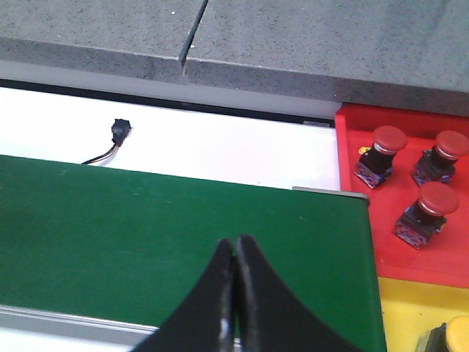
To grab the yellow cap near (459, 334), should the operator jog the gripper to the right or left, as seen in the camera image?
right

If the gripper moved sideways into the yellow cap near (459, 334), which side of the gripper, left or right, would trail behind the contact, as the camera sees it?
left

If this were one lens of a stereo pair, which would show the larger disparity between left and right images: the small black connector near (119, 131) or the yellow cap near (459, 334)?
the yellow cap

If a second camera were placed far out along the first camera's view direction, facing back at it, which object would it see as closer, the small black connector near (119, 131) or the yellow cap near (459, 334)?
the small black connector

To move the red tray near (351, 182) toward the middle of the image, do I slide it left or right?
left

